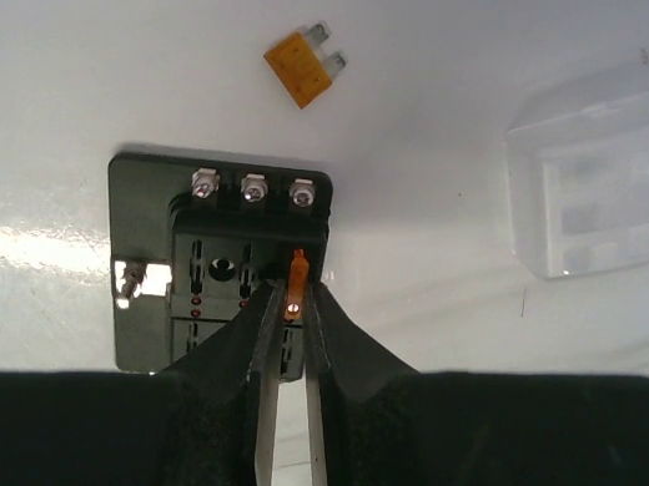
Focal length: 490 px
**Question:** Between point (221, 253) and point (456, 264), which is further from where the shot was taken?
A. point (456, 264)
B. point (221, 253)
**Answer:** A

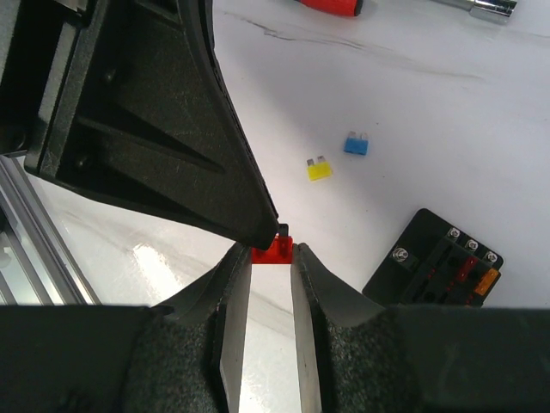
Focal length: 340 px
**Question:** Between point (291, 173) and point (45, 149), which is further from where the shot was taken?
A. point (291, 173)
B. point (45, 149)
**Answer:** A

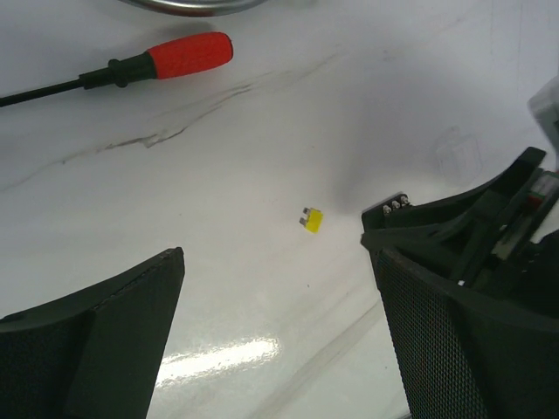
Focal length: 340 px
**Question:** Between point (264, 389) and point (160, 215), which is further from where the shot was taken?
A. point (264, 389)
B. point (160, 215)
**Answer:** A

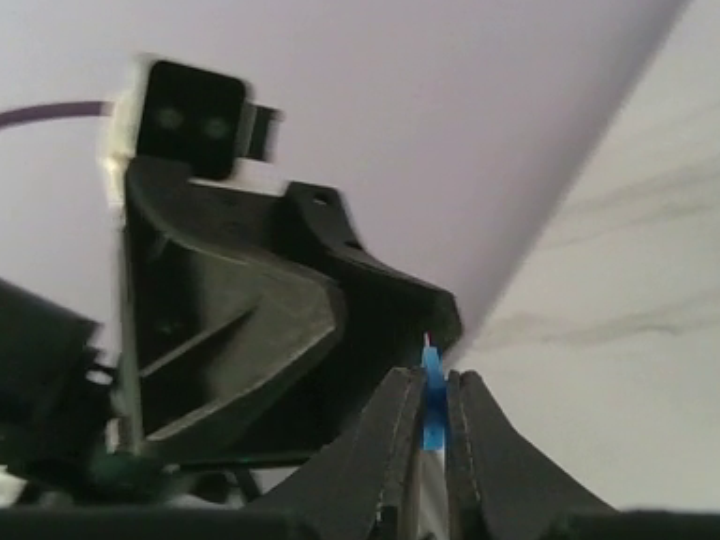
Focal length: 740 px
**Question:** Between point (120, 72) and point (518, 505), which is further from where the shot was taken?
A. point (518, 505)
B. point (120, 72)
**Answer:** B

